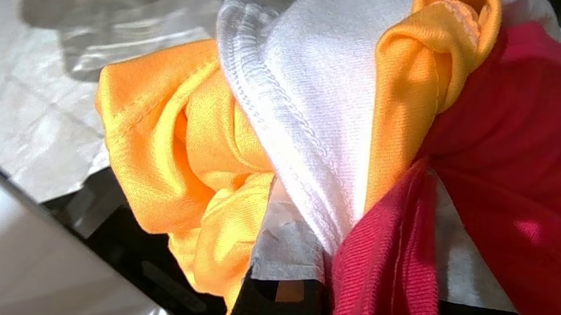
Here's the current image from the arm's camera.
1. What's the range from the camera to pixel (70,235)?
roughly 499 millimetres
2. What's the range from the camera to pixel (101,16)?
roughly 1084 millimetres
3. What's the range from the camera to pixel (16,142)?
roughly 1113 millimetres
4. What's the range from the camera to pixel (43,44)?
roughly 1132 millimetres
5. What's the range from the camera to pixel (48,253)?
roughly 488 millimetres
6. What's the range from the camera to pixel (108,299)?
roughly 469 millimetres
